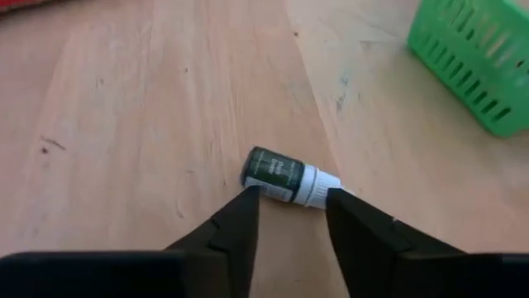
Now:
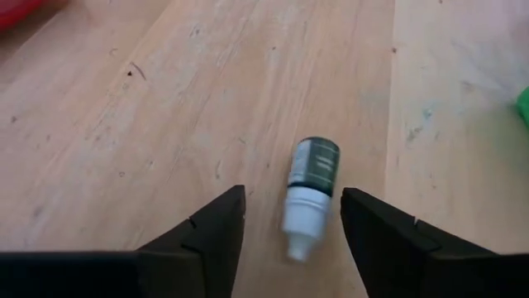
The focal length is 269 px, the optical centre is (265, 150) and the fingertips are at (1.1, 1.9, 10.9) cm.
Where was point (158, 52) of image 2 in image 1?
[67, 116]
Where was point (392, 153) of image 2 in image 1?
[329, 127]
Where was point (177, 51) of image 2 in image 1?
[88, 108]
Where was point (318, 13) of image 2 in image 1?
[215, 20]
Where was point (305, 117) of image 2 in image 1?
[241, 124]
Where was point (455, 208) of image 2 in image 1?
[397, 155]
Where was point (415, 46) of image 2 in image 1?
[312, 24]
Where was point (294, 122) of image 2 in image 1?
[233, 133]
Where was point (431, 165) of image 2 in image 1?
[364, 124]
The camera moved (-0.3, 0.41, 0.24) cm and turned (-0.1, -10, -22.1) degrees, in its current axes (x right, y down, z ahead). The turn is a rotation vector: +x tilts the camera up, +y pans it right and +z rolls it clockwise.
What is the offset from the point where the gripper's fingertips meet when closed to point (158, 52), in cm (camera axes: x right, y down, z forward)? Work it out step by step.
Same point in image 1: (67, 116)
Lens distortion: small
Without the rotation = (67, 116) rotated by (0.1, 10, 22.1) degrees = (154, 62)
Shift in y = 62 − 52 = 10 px
Pixels from centre = 62 − 150 = -88 px
Depth = (focal length × move down − pixels from centre × move ahead) / shift = (269 × 0.41 − (-88) × 0.24) / 10 = (110.29 − (-21.12)) / 10 = 131.41 / 10 = 13.1 cm
Right of the camera = (x − centre x) × depth / focal length = (158 − 265) × 13.1 / 269 = -5.2 cm
Down from the camera = (y − centre y) × depth / focal length = (52 − 150) × 13.1 / 269 = -4.8 cm
From the fingertips = (right, down, depth) − fingertips = (-5.2, -4.8, 13.1) − (1.1, 1.9, 10.9) = (-6.3, -6.7, 2.2) cm
Between the fingers? no
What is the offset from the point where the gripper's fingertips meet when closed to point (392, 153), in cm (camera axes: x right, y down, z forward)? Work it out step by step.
Same point in image 1: (329, 127)
Lens distortion: small
Without the rotation = (329, 127) rotated by (0.1, 10, 22.1) degrees = (385, 162)
Shift in y = 162 − 153 = 9 px, too small to triangulate
Estimated depth ≈ 13.5 cm
Right of the camera = (x − centre x) × depth / focal length = (392 − 265) × 13.5 / 269 = 6.4 cm
Down from the camera = (y − centre y) × depth / focal length = (153 − 150) × 13.5 / 269 = 0.2 cm
From the fingertips = (right, down, depth) − fingertips = (6.4, 0.2, 13.5) − (1.1, 1.9, 10.9) = (5.3, -1.7, 2.6) cm
Between the fingers? no
